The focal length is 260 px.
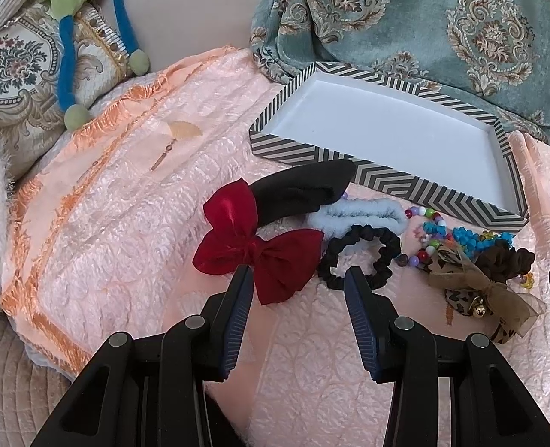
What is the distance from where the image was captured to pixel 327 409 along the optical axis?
0.150 m

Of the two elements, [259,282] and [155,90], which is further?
[155,90]

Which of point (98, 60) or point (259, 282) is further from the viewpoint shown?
point (98, 60)

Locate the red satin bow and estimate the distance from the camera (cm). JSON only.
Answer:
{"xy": [258, 248], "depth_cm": 20.1}

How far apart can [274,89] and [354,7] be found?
24.5 centimetres

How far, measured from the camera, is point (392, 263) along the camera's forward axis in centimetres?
21.1

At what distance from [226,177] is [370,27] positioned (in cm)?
39.0

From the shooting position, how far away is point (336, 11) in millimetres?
366

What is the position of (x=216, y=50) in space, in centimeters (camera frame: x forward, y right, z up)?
(52.3, -14.8, 40.7)

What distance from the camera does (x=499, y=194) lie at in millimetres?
246

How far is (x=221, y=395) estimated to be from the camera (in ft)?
0.537

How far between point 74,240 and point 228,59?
42.3 cm

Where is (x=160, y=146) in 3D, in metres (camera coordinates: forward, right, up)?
(0.330, -0.160, 0.103)

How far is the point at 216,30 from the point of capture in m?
0.497

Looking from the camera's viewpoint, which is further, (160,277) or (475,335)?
(160,277)

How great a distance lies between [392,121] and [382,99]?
62mm

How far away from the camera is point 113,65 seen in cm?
50.0

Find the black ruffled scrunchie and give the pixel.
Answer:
[358,250]

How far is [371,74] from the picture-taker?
35.7cm
